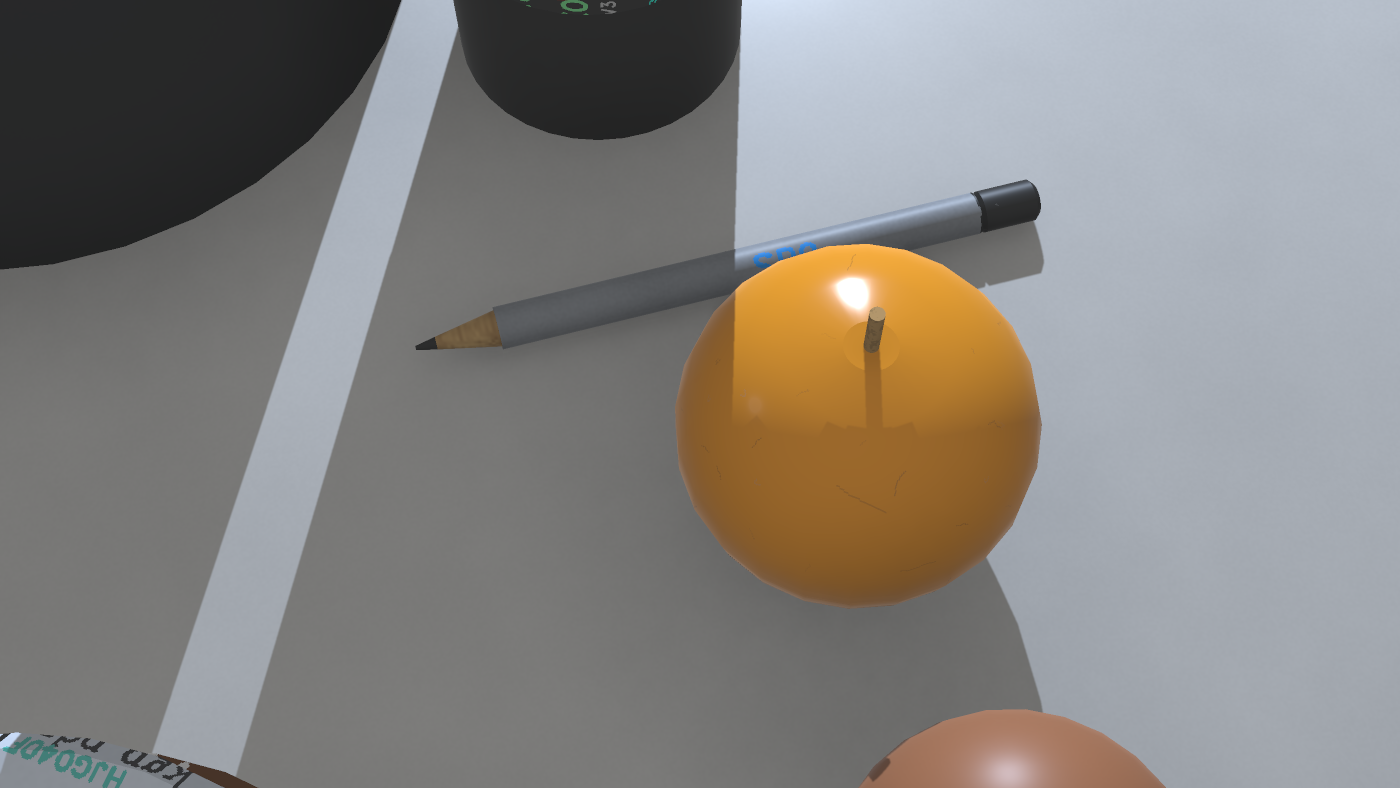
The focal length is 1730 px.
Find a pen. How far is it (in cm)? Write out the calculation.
Position in the image: (735, 269)
Endpoints: (416, 347), (1039, 198)
Size in the image = sqrt((1039 - 416)^2 + (347 - 198)^2) = 641 px
Actual size ≈ 12.5 cm
Distance = focal length * actual size / size in the image = 1730 * 12.5 / 641 = 33.7 cm
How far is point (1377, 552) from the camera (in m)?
0.32
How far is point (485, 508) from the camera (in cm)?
32.0
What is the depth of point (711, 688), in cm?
30.4
